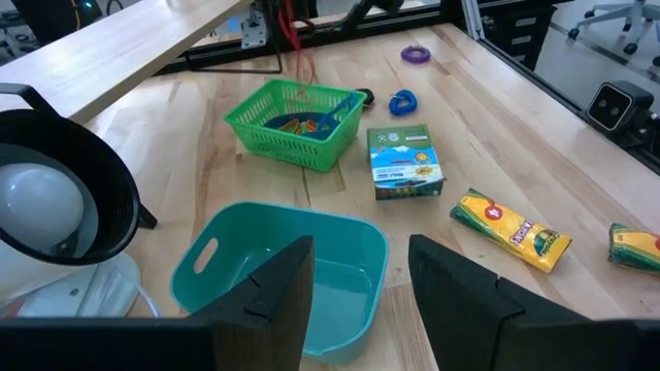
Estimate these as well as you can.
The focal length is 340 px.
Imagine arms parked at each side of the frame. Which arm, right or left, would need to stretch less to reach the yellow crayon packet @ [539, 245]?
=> Right.
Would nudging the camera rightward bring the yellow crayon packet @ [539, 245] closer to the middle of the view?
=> Yes.
